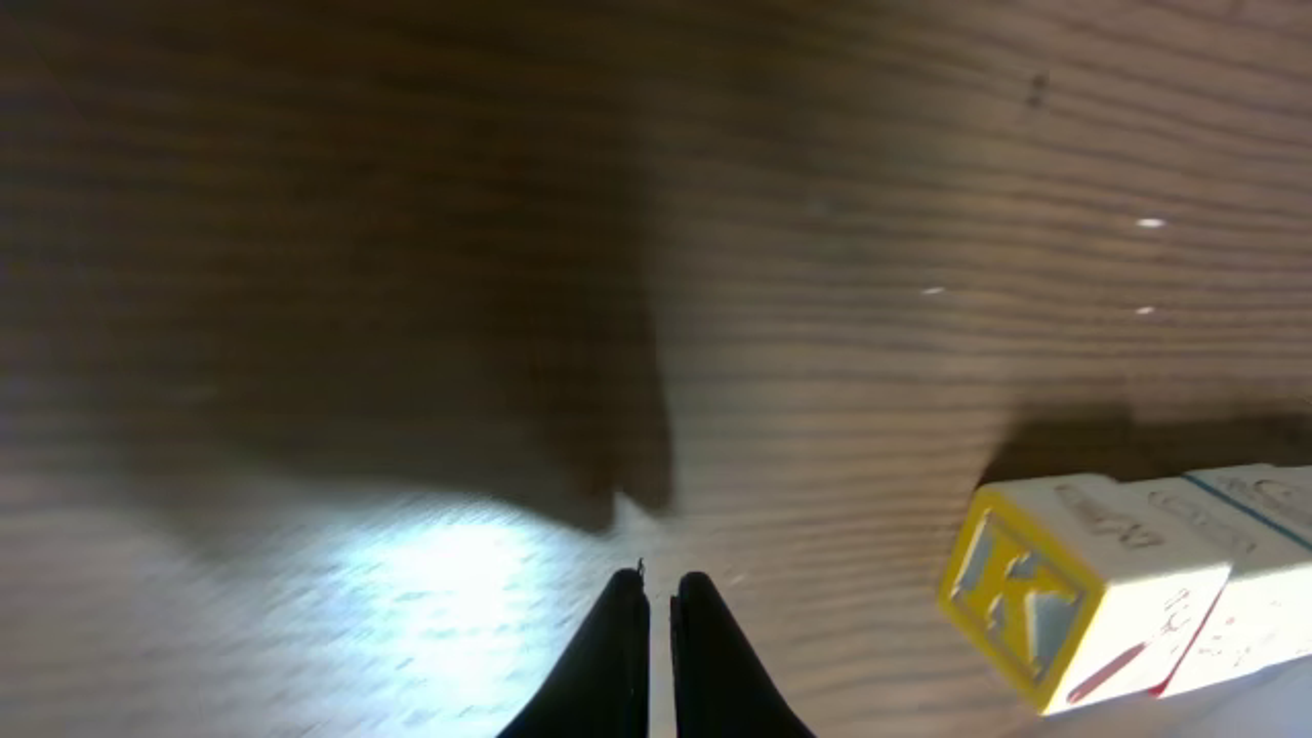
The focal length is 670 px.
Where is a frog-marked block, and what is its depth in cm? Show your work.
Location: (1081, 581)
Edge pixels: (963, 527), (1180, 659)
Size in pixels = sqrt((1180 - 963)^2 + (659 - 527)^2) = 254 px
True size ≈ 4.6 cm
Depth = focal length * true size / size in pixels = 670 * 4.6 / 254 = 12.1 cm
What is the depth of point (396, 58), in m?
0.069
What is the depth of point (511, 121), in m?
0.076
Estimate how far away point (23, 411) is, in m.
0.072
